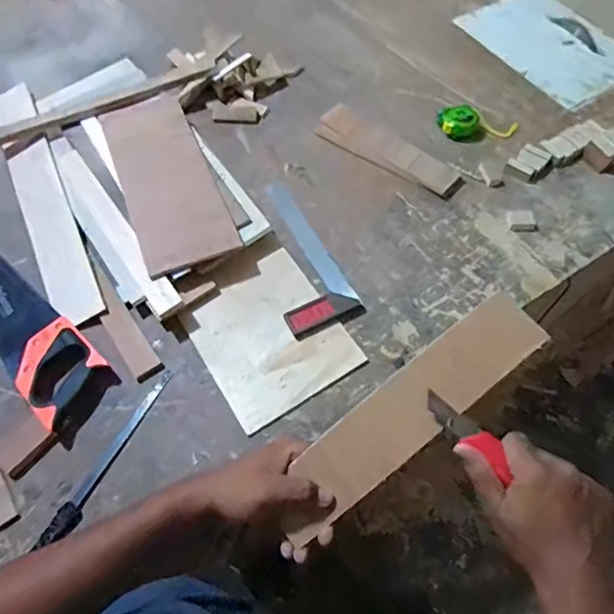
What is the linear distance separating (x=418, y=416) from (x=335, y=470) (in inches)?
3.39

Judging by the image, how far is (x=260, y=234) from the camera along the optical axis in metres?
0.800

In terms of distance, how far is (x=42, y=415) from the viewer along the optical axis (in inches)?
26.95

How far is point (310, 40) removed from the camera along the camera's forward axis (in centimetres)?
111.3

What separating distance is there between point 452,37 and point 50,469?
48.85 inches

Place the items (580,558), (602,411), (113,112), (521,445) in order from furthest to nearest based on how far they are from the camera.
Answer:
1. (602,411)
2. (113,112)
3. (521,445)
4. (580,558)

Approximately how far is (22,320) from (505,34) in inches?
47.94

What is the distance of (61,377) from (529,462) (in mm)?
644

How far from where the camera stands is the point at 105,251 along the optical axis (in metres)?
0.809

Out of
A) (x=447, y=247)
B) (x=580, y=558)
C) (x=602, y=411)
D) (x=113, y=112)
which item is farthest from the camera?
(x=602, y=411)

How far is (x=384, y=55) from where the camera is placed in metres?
1.099

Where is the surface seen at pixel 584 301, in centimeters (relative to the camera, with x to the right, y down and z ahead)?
(109.2, -2.0, 185.7)

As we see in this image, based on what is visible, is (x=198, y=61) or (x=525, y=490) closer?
(x=525, y=490)

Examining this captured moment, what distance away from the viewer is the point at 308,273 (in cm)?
79.1

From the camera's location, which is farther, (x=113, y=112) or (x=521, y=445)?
(x=113, y=112)

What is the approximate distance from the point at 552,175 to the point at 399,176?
0.294 metres

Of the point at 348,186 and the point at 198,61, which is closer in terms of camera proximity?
the point at 348,186

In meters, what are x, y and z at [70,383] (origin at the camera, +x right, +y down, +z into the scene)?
(-0.354, 0.114, 0.707)

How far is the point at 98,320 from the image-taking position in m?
0.763

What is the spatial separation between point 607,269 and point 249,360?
1.693 meters

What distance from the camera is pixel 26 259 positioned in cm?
83.4

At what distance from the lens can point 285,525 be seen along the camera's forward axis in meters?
0.402

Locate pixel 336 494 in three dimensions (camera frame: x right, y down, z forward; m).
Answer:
(0.026, 0.162, 0.407)
